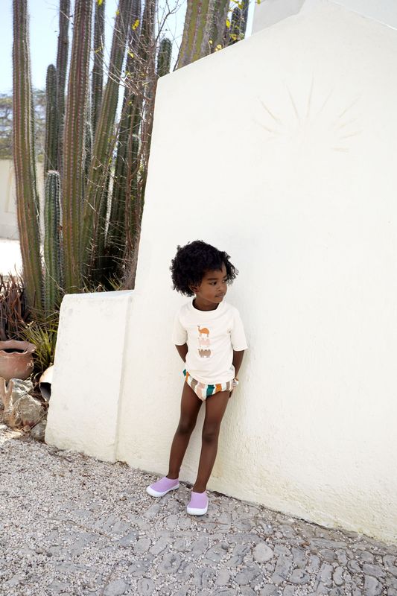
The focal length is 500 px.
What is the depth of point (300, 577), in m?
2.23
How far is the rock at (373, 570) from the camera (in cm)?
227.5
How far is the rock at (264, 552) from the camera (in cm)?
236.1
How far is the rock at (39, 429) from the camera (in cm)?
357.3
